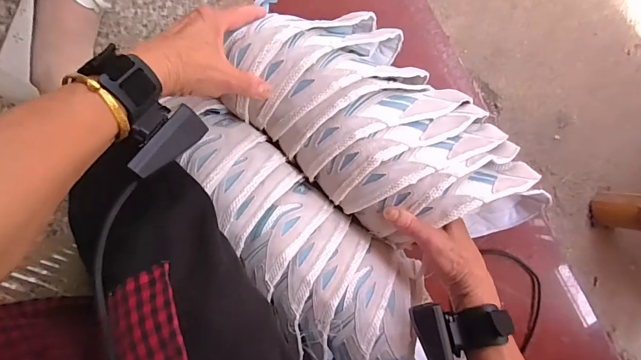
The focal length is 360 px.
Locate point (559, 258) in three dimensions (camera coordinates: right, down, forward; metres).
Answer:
(0.384, 0.125, 0.578)

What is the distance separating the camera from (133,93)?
252mm

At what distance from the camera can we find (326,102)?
37.5 centimetres

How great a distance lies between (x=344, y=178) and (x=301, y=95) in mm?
100

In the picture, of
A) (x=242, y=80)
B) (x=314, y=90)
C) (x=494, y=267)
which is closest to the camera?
(x=242, y=80)

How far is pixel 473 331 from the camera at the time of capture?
1.160ft

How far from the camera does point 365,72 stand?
0.39 m

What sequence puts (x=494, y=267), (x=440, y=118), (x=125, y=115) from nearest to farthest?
(x=125, y=115) < (x=440, y=118) < (x=494, y=267)

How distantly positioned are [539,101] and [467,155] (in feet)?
0.91

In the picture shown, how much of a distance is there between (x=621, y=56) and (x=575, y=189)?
24.9 centimetres

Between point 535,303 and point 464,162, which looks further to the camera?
point 535,303

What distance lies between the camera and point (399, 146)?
0.38 m

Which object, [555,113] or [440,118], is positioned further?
[555,113]

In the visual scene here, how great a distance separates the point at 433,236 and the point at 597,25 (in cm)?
53.1

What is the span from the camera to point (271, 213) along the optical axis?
15.93 inches

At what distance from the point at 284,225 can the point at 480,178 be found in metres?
0.23

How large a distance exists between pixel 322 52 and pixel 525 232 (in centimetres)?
42.9

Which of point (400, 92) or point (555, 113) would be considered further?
point (555, 113)

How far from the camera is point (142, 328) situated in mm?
232

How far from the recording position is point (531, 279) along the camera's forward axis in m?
0.56

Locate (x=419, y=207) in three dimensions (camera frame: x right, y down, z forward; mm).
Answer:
(106, 30, 387)

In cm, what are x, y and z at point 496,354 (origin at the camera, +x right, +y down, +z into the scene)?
(16.2, 16.0, 33.5)

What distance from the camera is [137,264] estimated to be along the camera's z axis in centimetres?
25.8
